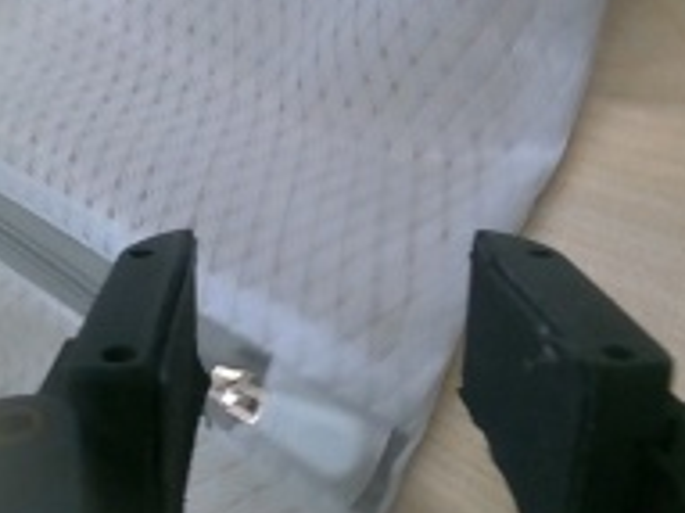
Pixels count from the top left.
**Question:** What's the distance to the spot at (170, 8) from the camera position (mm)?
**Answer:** 210

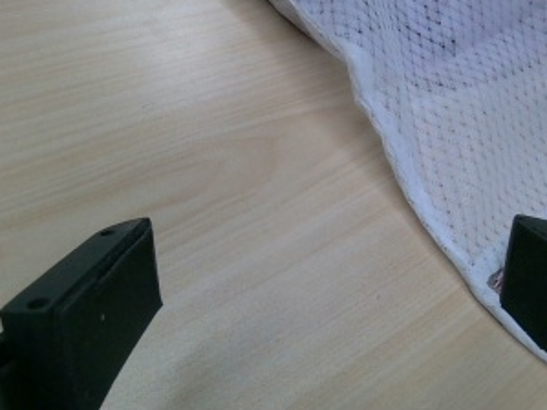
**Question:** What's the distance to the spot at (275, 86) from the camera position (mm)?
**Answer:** 219

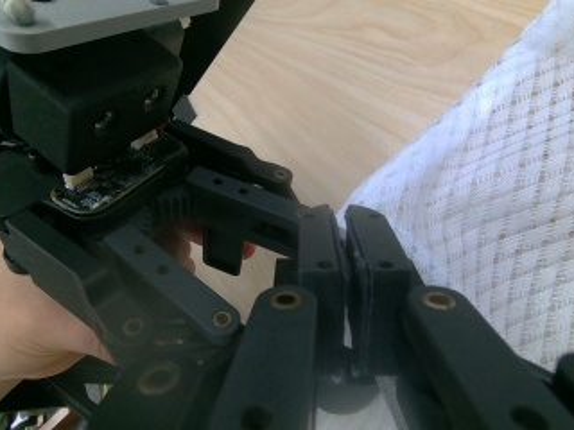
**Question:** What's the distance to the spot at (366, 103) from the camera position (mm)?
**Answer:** 224

